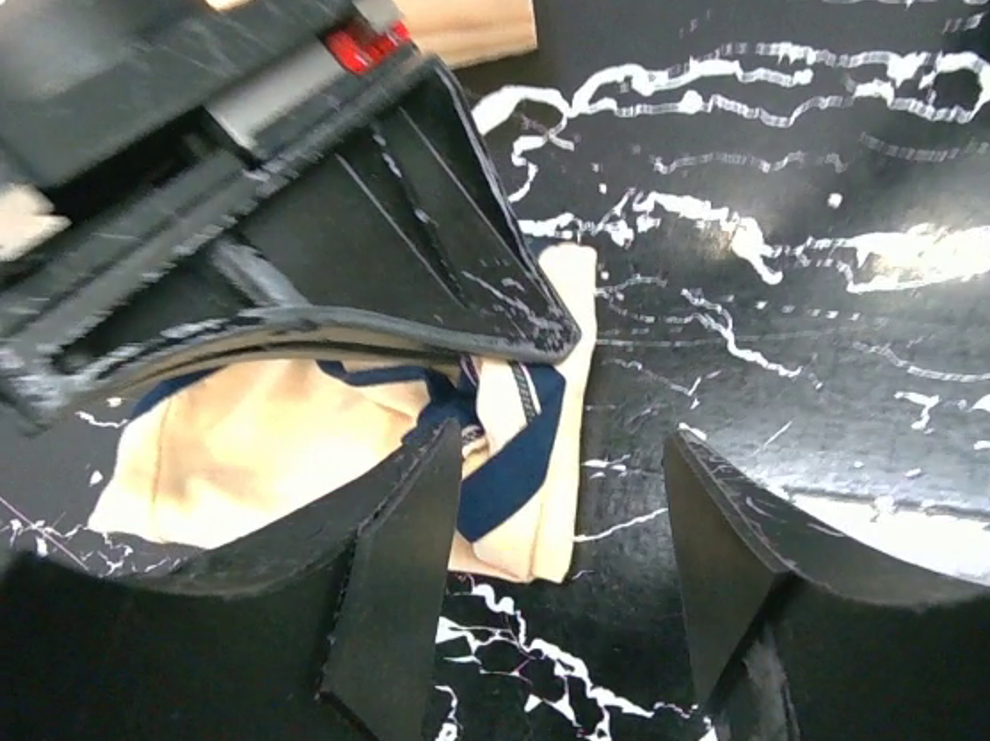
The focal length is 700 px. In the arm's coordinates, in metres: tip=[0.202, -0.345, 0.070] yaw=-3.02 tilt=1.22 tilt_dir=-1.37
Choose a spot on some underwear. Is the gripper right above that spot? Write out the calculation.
Underwear: at (269, 441)
Where the gripper would land: (602, 491)
Gap right in the picture ~ -0.101 m
Gap up in the picture ~ 0.014 m
Picture right, in the arm's axes = (cos(yaw), sin(yaw)) = (cos(-3.02), sin(-3.02)) = (-0.993, -0.121)
Picture up, in the arm's axes = (-sin(yaw), cos(yaw)) = (0.121, -0.993)
Move = gap right * picture right + gap up * picture up = -0.101 * (-0.993, -0.121) + 0.014 * (0.121, -0.993) = (0.102, -0.002) m
Target = tip + move = (0.202, -0.345) + (0.102, -0.002) = (0.304, -0.347) m
Length of the move = sqrt(0.102**2 + (-0.002)**2) = 0.102 m
Lined up (within 0.02 m)? 0.102 >= 0.02, so no
